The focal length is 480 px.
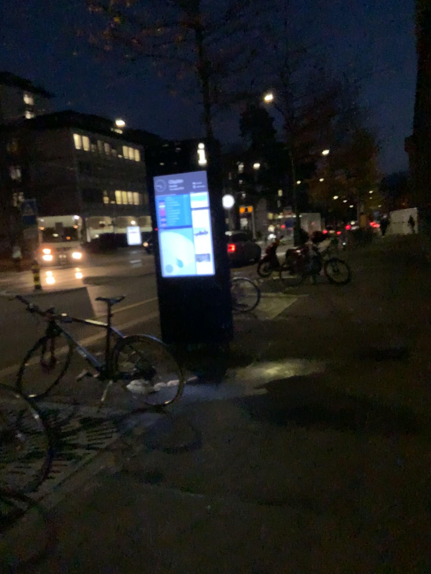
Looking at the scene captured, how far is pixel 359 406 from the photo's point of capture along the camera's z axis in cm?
390

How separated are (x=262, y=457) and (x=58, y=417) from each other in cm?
177

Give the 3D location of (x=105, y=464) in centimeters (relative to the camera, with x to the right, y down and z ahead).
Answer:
(-71, 119, 312)

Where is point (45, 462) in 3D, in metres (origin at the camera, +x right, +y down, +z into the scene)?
(-1.12, 1.20, 3.18)

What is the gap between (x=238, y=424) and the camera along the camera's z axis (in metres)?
3.66

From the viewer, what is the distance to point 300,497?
262cm

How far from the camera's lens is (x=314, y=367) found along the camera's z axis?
4.95m

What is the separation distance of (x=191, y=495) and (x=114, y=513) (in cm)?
42

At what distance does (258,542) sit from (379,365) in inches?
119

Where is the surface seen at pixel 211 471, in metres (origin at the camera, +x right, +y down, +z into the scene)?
(-0.02, 1.17, 2.96)

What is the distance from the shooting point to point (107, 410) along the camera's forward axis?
13.2 ft

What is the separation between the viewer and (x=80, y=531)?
2.43 meters

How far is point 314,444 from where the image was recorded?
10.7 feet

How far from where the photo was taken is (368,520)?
240 cm

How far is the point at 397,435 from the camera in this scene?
334cm
